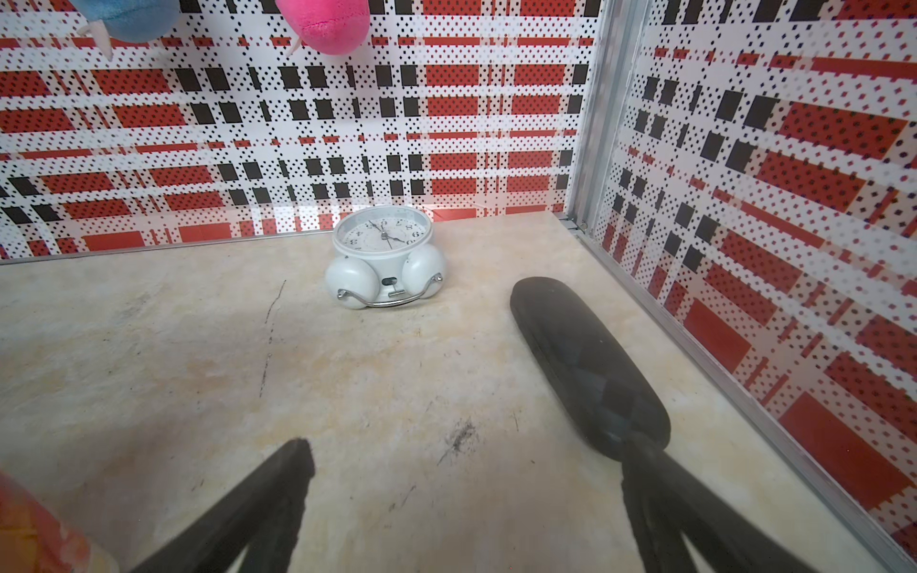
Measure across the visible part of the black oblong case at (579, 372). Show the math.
Actual span ≈ 6.1 cm
Edge pixels: (553, 391), (619, 344)
Span in the image = √((619 - 553)² + (391 - 344)²) = 81 px
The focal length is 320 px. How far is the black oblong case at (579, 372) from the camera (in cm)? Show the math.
Distance from the camera = focal length × actual span / span in the image = 320 × 6.1 / 81 = 24.1 cm
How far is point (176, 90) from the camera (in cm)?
37.7
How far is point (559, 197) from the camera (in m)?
0.53
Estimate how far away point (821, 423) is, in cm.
25.4
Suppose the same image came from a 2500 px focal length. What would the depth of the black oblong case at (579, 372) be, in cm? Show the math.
Distance from the camera = focal length × actual span / span in the image = 2500 × 6.1 / 81 = 188.3 cm
